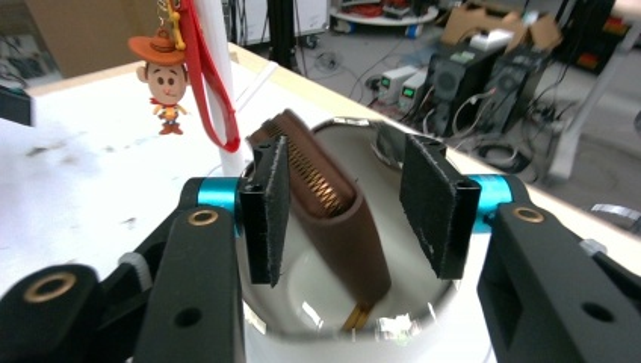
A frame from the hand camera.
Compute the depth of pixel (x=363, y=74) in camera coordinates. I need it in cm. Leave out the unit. 199.0
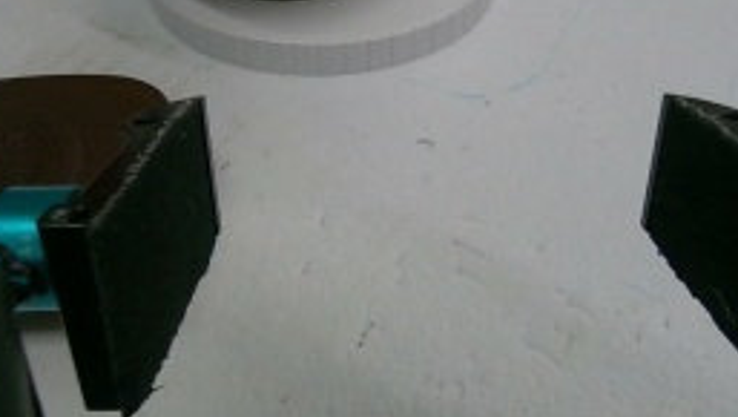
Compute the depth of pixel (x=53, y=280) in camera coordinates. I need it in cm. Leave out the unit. 7.4
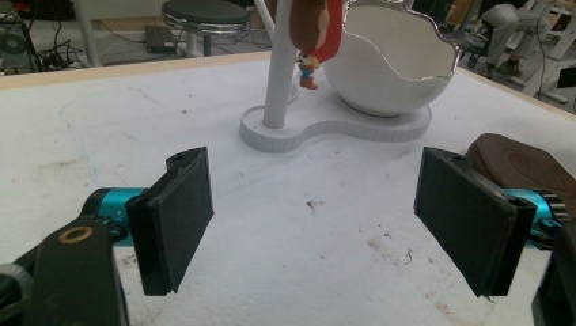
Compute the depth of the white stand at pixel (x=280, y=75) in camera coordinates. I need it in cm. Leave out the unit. 23.7
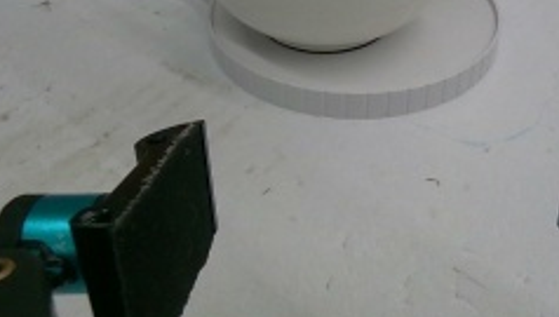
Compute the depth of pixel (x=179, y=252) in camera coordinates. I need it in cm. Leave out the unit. 9.6
